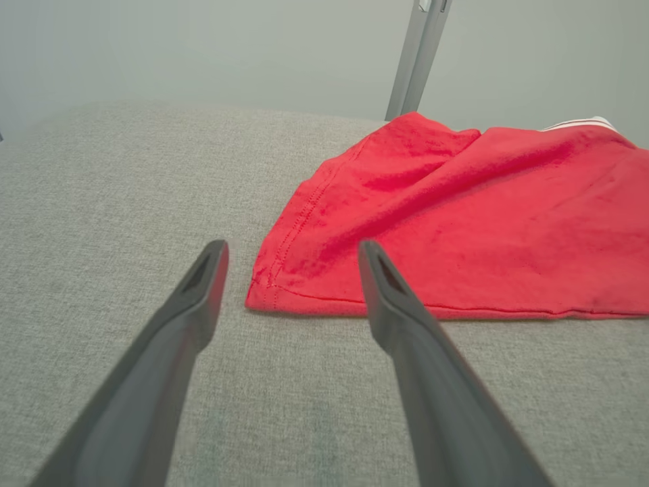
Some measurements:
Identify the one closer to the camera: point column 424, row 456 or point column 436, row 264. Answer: Point column 424, row 456
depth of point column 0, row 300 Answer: Approx. 16 centimetres
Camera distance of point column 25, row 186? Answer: Approx. 24 centimetres
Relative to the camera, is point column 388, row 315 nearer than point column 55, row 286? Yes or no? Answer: Yes
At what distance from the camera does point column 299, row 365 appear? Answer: Approx. 17 centimetres
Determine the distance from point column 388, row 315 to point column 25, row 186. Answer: Approx. 31 centimetres
